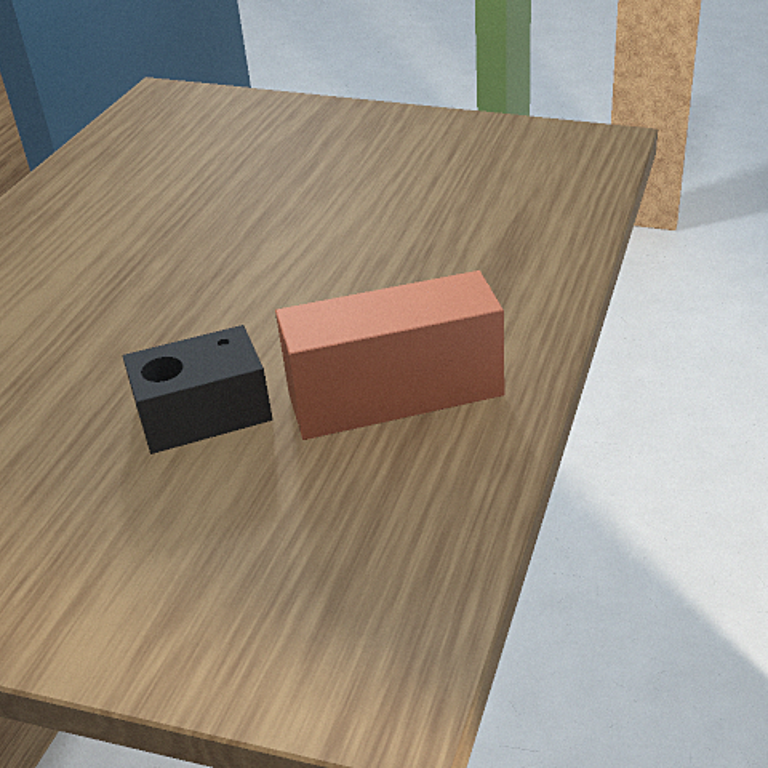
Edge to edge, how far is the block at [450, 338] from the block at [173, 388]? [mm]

roughly 15 mm

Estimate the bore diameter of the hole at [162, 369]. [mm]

roughly 27 mm

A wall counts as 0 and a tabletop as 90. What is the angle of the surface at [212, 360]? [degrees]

roughly 90 degrees

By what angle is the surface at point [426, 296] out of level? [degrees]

roughly 0 degrees

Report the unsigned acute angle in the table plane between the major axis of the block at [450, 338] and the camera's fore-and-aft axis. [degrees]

roughly 79 degrees

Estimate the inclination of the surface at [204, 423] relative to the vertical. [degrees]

roughly 0 degrees

